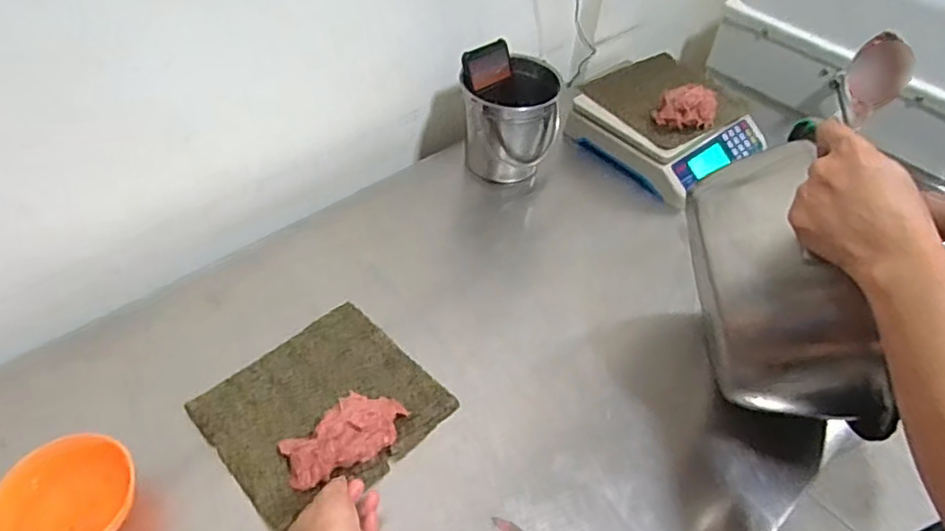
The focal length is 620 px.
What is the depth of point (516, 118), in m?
0.814
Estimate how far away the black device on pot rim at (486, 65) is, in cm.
84.0
